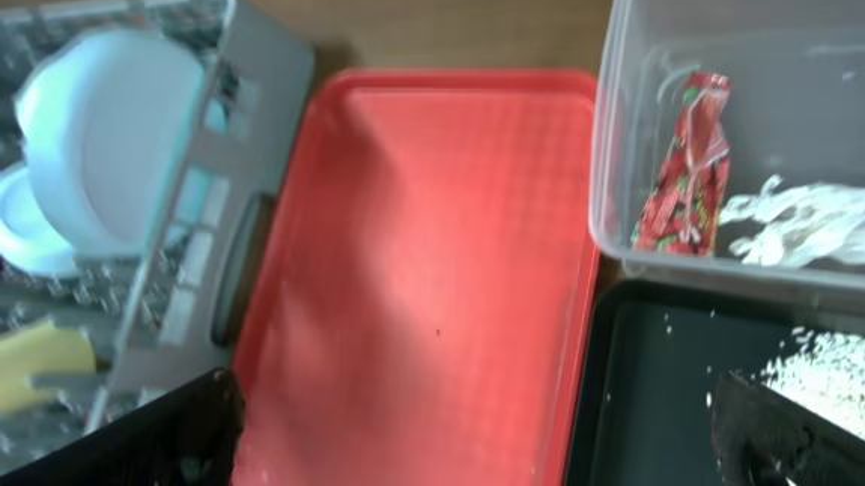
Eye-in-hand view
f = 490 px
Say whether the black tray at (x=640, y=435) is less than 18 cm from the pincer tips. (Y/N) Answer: N
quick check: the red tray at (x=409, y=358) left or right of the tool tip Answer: left
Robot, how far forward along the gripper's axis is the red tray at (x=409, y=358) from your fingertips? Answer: approximately 0.230 m
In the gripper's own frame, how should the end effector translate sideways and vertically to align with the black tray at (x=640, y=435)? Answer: 0.104 m to the right / 0.187 m down
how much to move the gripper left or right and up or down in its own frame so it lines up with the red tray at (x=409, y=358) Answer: 0.054 m to the left / 0.192 m down
